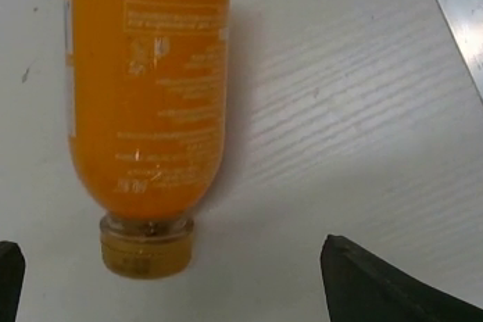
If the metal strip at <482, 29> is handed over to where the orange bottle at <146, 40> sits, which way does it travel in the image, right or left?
Left.
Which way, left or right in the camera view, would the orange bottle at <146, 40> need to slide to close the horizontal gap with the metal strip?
Right.
